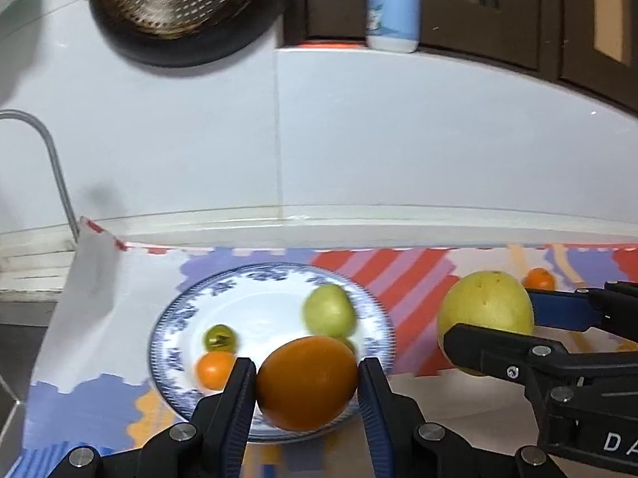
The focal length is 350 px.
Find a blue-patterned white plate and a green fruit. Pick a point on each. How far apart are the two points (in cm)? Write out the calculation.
Blue-patterned white plate: pixel (255, 299), depth ≈ 35.1 cm
Green fruit: pixel (330, 314), depth ≈ 28.4 cm
Offset across the image ≈ 7.3 cm
Depth offset = 35.1 − 28.4 = 6.7 cm
Total distance = √(offset across the image² + depth offset²) = √(7.3² + 6.7²) = 9.9 cm
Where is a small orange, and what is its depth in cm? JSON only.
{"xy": [214, 368], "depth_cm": 25.0}
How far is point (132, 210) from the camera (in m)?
0.399
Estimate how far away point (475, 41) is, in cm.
33.7
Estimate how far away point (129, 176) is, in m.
0.371
